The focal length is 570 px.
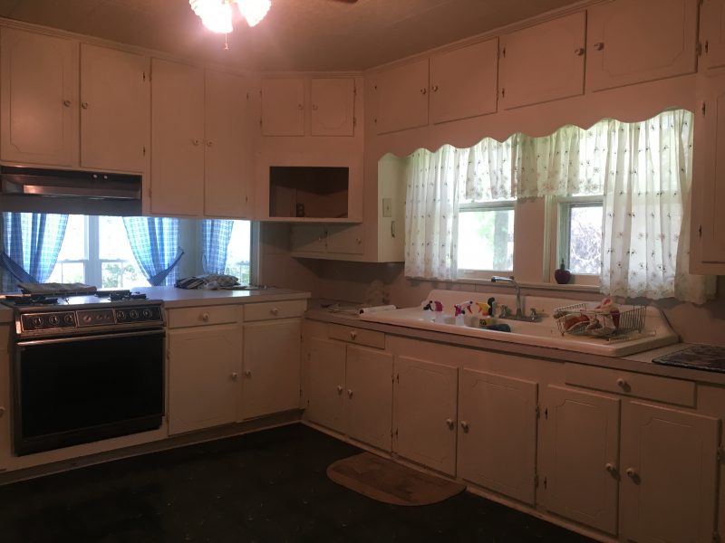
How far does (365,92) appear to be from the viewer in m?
3.92

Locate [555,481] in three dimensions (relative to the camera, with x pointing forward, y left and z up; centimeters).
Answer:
(249, -85, -92)

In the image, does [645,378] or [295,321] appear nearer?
[645,378]

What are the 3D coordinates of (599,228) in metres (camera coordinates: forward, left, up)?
(3.04, -1.27, 0.23)

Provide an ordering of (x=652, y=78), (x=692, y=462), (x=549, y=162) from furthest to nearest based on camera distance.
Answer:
(x=549, y=162)
(x=652, y=78)
(x=692, y=462)

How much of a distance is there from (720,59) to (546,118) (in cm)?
80

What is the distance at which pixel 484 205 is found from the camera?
3539mm

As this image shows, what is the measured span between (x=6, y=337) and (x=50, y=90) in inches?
55.2

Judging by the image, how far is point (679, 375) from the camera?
6.91ft

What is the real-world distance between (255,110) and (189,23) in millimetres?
960

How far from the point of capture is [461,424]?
2.85 m

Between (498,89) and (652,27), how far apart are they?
0.81 meters

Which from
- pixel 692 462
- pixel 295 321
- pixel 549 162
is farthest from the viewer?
pixel 295 321

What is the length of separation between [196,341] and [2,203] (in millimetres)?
1380

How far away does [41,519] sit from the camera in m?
2.52

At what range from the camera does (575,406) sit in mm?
2412

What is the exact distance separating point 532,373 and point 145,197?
8.28 ft

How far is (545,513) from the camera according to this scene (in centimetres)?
256

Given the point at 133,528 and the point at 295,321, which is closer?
the point at 133,528

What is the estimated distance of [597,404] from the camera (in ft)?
7.66

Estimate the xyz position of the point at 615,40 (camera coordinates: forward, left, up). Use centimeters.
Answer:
(262, -117, 107)

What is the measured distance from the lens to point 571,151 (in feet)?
9.91
